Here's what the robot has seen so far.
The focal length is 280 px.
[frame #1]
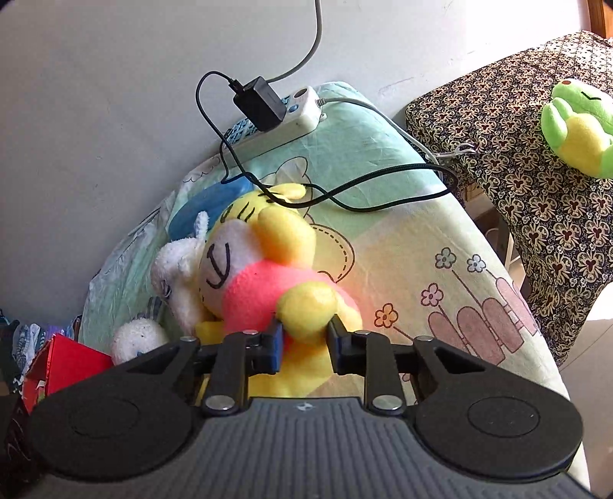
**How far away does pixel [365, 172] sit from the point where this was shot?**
About 28 centimetres.

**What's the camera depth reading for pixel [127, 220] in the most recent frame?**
About 56 centimetres.

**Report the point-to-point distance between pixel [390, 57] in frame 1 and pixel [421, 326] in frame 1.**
About 49 centimetres.

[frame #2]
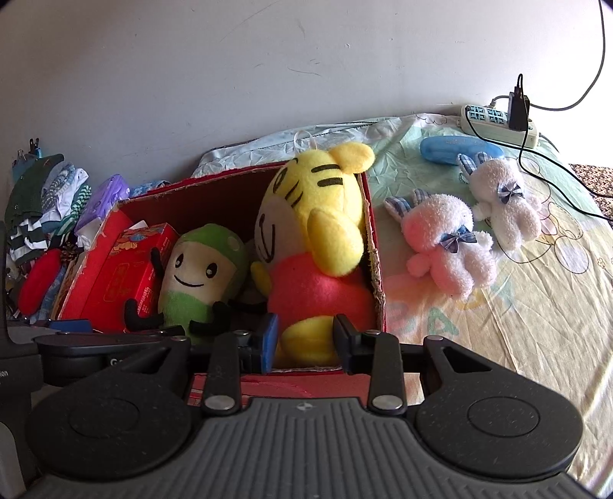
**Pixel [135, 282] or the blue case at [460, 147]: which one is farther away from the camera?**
The blue case at [460, 147].

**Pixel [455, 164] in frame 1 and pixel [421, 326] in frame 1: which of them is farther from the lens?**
Pixel [455, 164] in frame 1.

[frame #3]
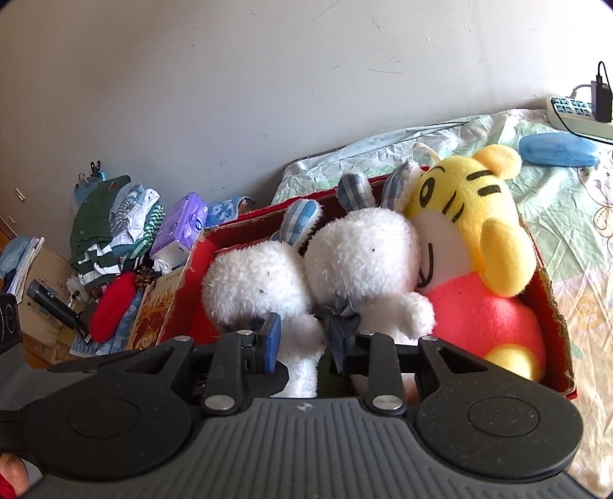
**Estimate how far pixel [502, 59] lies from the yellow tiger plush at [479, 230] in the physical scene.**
About 48 centimetres.

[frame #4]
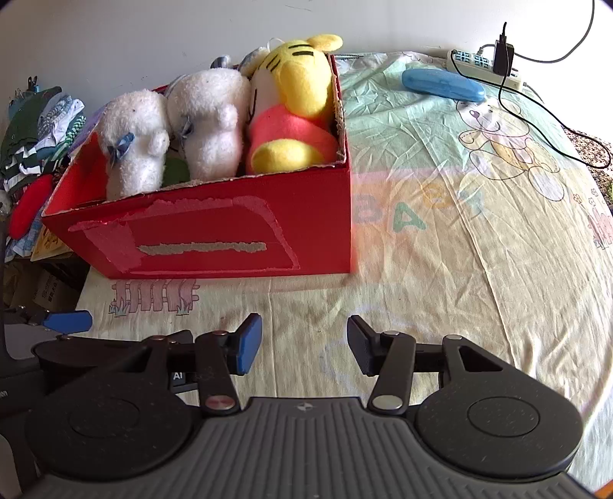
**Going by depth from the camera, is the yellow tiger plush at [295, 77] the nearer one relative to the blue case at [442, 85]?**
Yes.

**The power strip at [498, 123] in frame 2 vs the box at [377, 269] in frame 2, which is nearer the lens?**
The box.

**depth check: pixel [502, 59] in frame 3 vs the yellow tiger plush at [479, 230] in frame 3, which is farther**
Pixel [502, 59] in frame 3.

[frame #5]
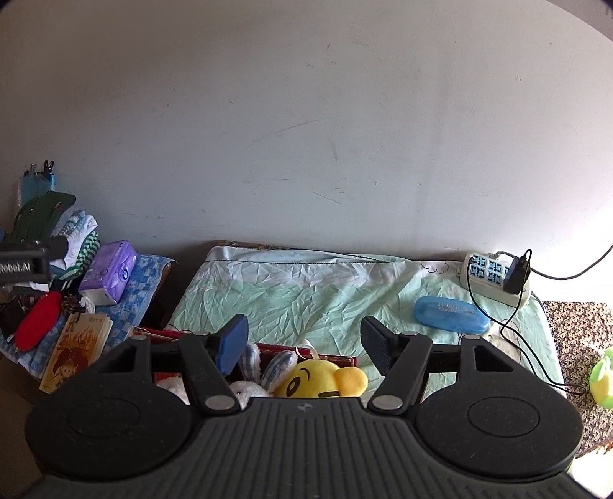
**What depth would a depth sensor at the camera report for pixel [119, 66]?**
About 42 centimetres.

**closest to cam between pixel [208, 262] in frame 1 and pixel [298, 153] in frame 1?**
Pixel [208, 262] in frame 1.

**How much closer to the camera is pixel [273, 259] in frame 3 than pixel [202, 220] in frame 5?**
48 centimetres.

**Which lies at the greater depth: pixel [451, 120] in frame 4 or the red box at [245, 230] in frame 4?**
Pixel [451, 120] in frame 4.

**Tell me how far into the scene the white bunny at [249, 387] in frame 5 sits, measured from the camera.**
About 25 centimetres.

